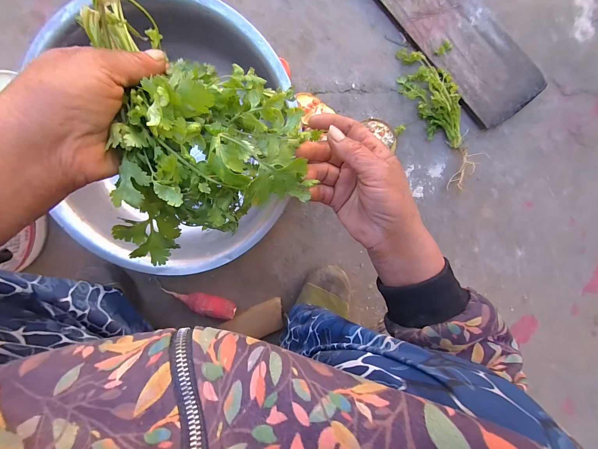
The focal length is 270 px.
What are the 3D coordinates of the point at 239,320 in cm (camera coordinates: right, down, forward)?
(-10.7, 17.1, 47.9)

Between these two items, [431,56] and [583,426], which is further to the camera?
[583,426]

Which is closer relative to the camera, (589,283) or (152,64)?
(152,64)

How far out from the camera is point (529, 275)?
50.1cm

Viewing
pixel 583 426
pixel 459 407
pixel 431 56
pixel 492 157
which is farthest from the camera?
pixel 583 426

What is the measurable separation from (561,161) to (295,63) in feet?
1.564

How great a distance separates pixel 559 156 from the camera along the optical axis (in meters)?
0.456

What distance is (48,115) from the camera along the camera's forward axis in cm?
14.7

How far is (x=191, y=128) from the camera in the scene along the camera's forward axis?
0.182m

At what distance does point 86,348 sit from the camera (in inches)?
6.45

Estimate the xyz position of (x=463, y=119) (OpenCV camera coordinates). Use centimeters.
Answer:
(26.4, -16.8, 43.1)

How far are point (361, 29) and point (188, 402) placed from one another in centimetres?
51.1

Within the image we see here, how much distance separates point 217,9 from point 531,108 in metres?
0.504

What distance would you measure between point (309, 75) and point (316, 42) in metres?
0.052

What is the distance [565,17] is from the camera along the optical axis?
41.8 centimetres

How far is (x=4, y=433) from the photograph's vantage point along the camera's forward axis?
0.408 ft

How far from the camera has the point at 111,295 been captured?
1.309ft

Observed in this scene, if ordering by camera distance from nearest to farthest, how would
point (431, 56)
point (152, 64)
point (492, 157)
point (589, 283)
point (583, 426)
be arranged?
point (152, 64) < point (431, 56) < point (492, 157) < point (589, 283) < point (583, 426)

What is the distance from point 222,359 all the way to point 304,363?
0.156 ft

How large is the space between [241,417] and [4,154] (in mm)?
182

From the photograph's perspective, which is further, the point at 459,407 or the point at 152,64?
the point at 152,64

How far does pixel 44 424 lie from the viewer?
139 mm

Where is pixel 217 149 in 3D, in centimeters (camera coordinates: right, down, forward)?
(-5.6, -5.1, 18.3)
